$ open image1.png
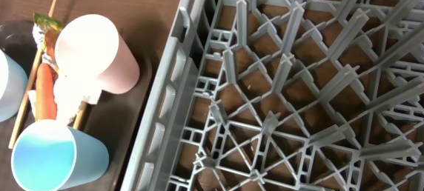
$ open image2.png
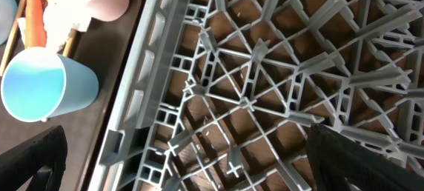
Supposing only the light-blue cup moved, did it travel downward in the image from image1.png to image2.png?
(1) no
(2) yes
(1) no
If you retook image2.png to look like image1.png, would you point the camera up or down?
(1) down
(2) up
(2) up
